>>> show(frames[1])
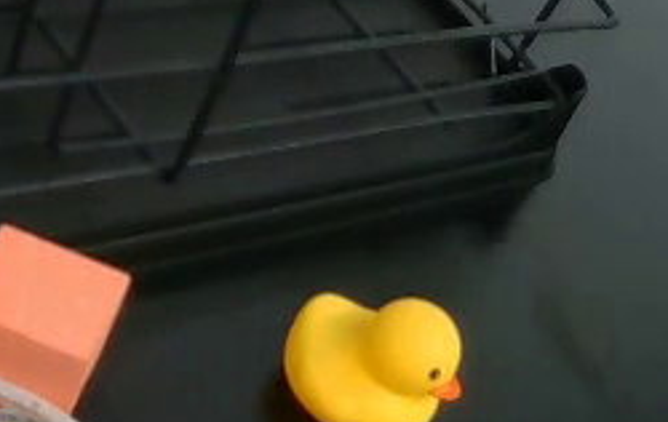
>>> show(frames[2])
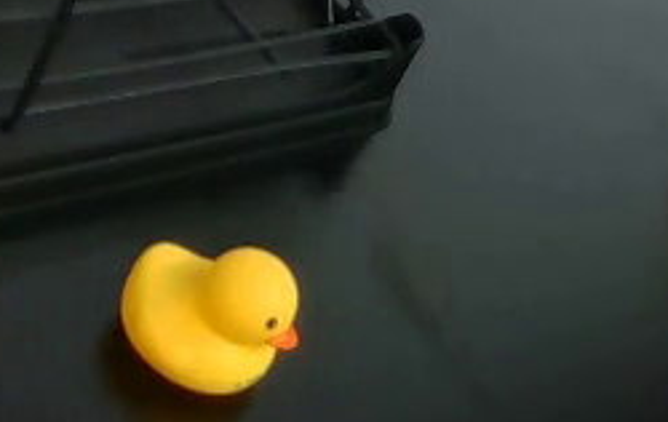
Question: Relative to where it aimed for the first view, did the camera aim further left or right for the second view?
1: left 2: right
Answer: 2: right

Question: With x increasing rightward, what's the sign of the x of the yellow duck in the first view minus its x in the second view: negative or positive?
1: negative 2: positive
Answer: 2: positive

